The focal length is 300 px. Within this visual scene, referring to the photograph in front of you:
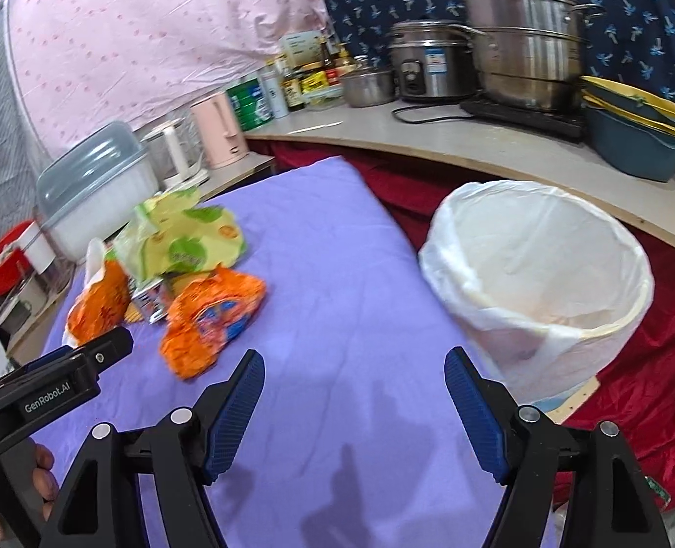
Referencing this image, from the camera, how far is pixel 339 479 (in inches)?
6.90

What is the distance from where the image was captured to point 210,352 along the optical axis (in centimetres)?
26.9

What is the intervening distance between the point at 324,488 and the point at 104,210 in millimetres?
873

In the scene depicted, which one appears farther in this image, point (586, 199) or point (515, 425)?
point (586, 199)

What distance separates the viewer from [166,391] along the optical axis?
0.26 m

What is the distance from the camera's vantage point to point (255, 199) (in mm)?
540

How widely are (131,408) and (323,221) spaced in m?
0.34

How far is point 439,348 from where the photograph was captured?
239 mm

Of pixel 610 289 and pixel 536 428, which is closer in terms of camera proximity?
pixel 536 428

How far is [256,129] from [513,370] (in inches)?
41.32

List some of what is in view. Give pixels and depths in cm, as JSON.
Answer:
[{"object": "white-lined bin", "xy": [539, 281], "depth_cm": 39.5}, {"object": "counter", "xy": [500, 154], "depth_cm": 40.6}]

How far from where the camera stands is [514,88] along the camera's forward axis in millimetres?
445

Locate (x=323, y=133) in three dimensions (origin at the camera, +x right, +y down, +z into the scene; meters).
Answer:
(-0.037, -0.338, 0.679)

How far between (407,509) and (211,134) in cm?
101.0

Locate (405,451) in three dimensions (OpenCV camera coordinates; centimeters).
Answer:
(4.6, 12.3, 18.2)

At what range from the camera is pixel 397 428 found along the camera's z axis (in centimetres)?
19.6

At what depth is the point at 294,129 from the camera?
80.7cm

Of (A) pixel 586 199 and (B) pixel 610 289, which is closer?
(B) pixel 610 289
